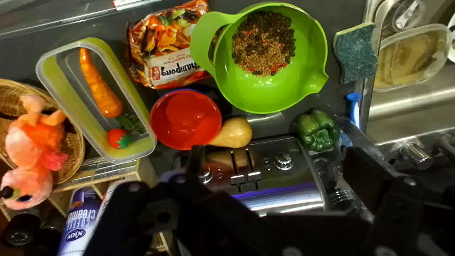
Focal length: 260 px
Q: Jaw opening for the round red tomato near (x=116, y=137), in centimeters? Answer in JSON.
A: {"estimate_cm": 3.9}
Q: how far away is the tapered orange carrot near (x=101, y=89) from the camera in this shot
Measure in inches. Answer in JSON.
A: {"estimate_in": 18.2}
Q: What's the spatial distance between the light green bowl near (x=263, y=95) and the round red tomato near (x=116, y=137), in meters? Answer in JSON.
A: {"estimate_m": 0.305}
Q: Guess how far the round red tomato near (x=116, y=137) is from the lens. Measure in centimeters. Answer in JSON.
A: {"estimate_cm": 52.2}
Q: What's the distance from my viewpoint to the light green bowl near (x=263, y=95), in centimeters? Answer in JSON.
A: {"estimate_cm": 51.1}
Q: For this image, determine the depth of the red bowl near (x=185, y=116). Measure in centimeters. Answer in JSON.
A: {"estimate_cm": 54.8}
